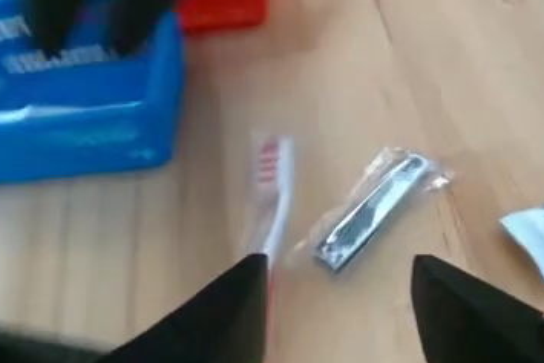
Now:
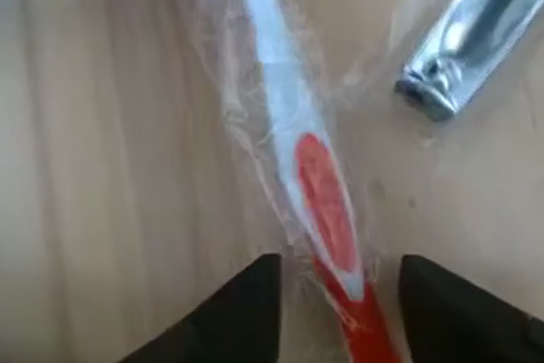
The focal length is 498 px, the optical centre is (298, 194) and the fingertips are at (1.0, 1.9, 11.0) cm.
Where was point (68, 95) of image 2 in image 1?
[151, 263]
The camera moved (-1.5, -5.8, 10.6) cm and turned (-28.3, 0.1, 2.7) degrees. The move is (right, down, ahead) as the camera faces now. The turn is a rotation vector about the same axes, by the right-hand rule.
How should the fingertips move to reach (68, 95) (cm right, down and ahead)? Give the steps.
Match in image 1: (151, 263)
Lens distortion: small
With the camera's turn undone = (151, 263) rotated by (28.3, -0.1, -2.7) degrees = (140, 16)
Disparity in y = 16 - 95 = -79 px
Pixels from centre = 16 - 194 = -178 px
Depth = (focal length * move down - pixels from centre * move ahead) / disparity = (498 * (-5.8) - (-178) * 10.6) / (-79) = (-2888.4 - (-1886.8)) / (-79) = -1001.6 / (-79) = 12.7 cm
Right of the camera = (x - centre x) * depth / focal length = (68 - 298) * 12.7 / 498 = -5.9 cm
Down from the camera = (y - centre y) * depth / focal length = (95 - 194) * 12.7 / 498 = -2.5 cm
Offset = (right, down, depth) - fingertips = (-5.9, -2.5, 12.7) - (1.0, 1.9, 11.0) = (-6.9, -4.4, 1.7) cm
Would the fingertips close on that exact spot? no
